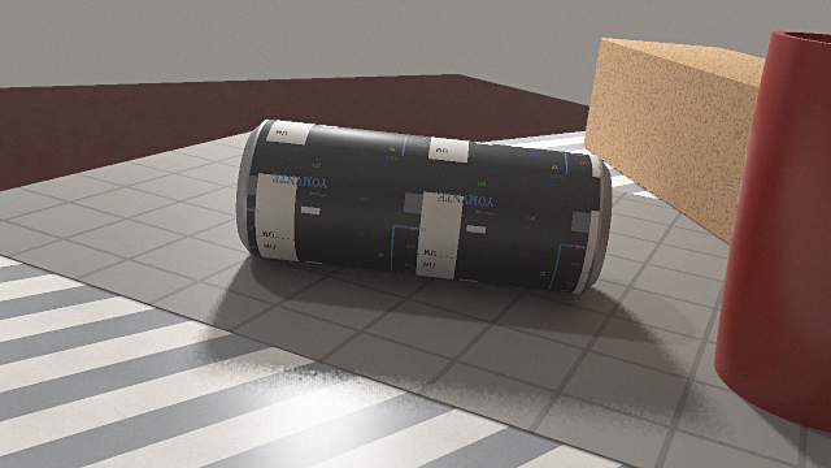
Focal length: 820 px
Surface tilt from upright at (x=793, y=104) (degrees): 1 degree
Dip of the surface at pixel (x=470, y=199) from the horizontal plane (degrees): 64 degrees
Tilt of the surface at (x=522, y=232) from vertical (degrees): 6 degrees
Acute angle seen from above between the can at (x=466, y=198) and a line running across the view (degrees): 4 degrees
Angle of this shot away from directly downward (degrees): 71 degrees
